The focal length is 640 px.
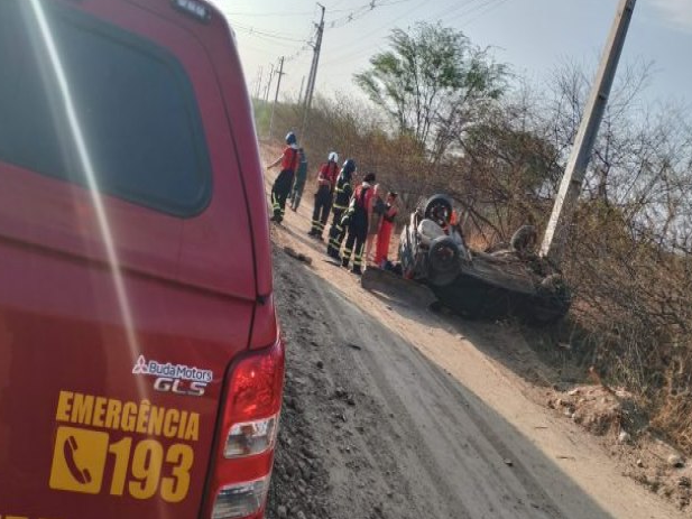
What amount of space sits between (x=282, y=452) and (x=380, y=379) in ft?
7.59

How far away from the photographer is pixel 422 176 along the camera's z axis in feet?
62.8

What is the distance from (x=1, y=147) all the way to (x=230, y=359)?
692 millimetres

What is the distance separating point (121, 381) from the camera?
4.66ft

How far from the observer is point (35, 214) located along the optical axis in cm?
136

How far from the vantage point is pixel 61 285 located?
1.36 metres

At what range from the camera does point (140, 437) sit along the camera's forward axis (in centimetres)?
144

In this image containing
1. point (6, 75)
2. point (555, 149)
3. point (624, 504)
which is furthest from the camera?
point (555, 149)

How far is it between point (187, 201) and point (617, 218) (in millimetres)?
9250

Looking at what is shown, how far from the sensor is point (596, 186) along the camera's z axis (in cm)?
1148

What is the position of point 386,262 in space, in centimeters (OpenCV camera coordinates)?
(72, 6, 1142)

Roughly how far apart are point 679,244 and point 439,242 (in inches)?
124

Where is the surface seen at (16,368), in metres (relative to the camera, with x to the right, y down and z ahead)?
(-0.68, 0.23, 1.32)

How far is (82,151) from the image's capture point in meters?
1.46

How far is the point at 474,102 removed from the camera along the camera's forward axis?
20.3 m

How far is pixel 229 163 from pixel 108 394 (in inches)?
24.6

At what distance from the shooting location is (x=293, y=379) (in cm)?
508

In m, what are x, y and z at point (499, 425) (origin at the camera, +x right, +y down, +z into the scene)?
(1.46, 1.58, 6.06)

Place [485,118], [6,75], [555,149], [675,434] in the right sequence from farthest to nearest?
[485,118], [555,149], [675,434], [6,75]

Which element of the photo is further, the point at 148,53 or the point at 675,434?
the point at 675,434

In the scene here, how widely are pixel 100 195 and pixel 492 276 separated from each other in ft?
27.2

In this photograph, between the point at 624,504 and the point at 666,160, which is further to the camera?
the point at 666,160
